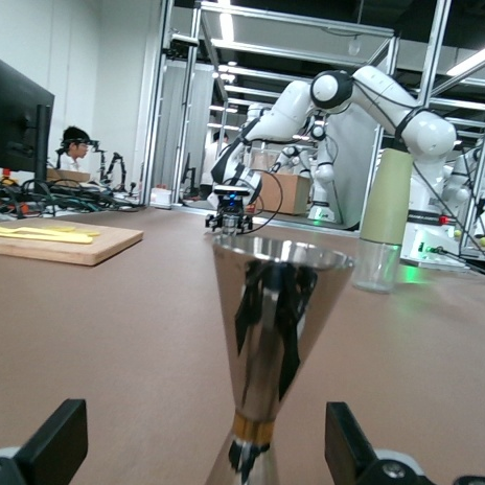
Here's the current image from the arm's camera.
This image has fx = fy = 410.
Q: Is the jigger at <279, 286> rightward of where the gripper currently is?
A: yep
